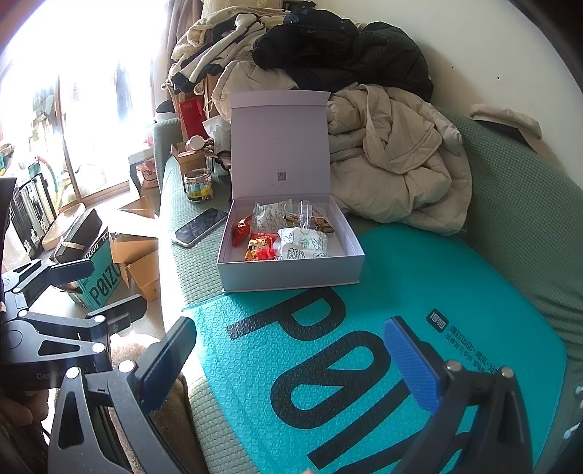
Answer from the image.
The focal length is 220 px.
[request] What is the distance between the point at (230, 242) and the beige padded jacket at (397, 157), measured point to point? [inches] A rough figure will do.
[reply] roughly 18 inches
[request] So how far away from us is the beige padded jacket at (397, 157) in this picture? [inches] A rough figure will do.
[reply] Somewhere near 19 inches.
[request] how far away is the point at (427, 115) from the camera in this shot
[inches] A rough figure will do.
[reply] I'd say 17 inches.
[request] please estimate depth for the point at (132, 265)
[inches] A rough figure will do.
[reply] Approximately 26 inches.
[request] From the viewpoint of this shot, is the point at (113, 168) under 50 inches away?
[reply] No.
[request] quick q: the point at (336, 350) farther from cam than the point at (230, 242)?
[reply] No.
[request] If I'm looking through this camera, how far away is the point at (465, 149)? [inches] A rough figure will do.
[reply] The camera is 16 inches from the point at (465, 149).
